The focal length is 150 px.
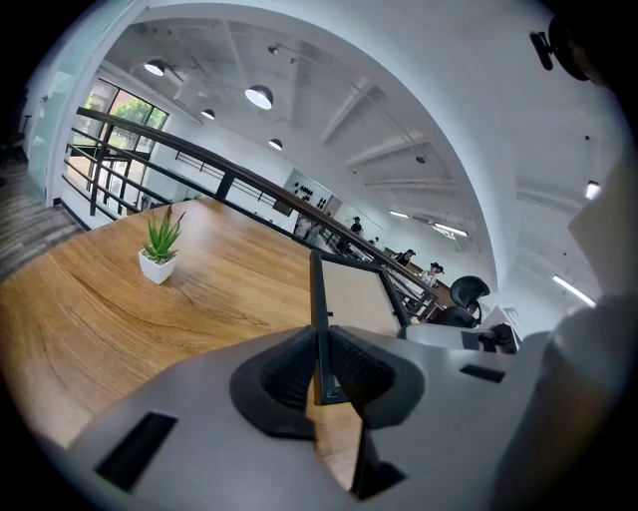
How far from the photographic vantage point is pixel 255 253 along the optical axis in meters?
0.48

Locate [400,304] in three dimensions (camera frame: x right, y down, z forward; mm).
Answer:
(87, 55, 146)

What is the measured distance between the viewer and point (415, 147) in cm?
253.6

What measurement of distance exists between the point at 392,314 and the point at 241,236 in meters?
0.54

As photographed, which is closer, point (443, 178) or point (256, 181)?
point (256, 181)

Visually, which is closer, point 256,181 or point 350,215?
point 256,181

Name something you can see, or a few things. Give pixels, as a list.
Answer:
- white pot [159,248]

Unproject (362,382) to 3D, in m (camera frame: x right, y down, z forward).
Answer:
(0.025, 0.076, 0.071)

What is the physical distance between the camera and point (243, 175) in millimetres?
754

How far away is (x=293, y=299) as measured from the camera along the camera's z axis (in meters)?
0.38

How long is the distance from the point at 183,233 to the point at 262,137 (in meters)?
5.64

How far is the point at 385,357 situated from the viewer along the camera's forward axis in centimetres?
6.3

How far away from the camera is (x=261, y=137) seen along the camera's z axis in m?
4.12

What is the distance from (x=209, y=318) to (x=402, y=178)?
5.30 metres

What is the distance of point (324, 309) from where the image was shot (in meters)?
0.12

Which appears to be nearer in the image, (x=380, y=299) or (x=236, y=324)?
(x=380, y=299)

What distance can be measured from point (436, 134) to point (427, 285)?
156.4 centimetres

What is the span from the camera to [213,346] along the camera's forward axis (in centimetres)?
16.6
